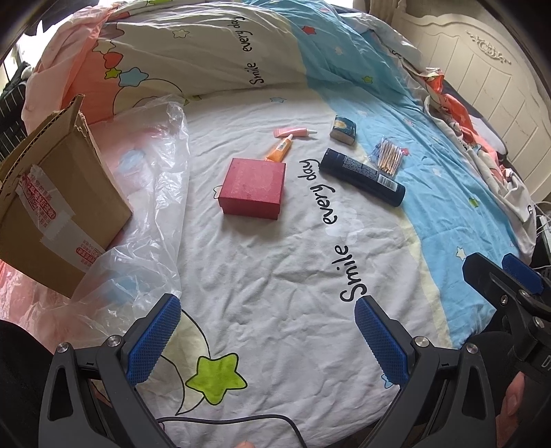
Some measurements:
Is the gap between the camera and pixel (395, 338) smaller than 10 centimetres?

Yep

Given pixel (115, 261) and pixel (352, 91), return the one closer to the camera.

pixel (115, 261)

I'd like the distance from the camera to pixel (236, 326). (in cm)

19.9

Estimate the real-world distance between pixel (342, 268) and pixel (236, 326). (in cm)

13.5

